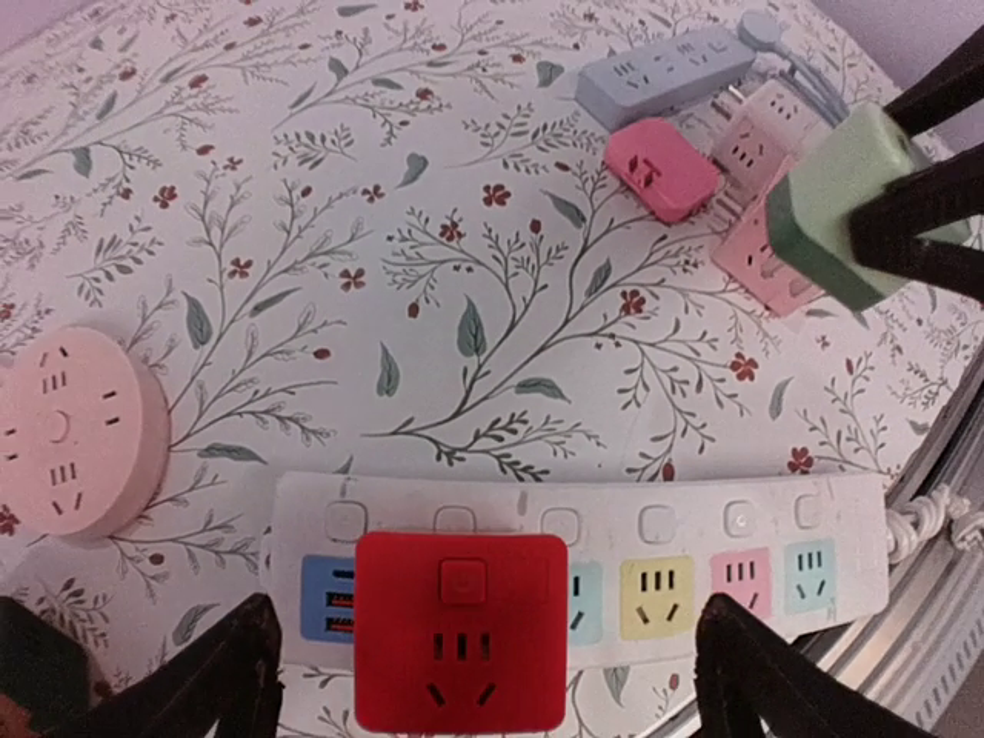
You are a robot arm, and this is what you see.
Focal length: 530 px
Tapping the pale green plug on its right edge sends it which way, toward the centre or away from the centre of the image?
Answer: Toward the centre
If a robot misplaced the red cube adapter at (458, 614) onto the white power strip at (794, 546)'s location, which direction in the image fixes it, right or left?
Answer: Left
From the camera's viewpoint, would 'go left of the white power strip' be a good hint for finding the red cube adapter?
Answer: Yes
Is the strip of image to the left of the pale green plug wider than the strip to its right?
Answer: Yes
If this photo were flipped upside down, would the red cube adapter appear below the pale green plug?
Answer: No
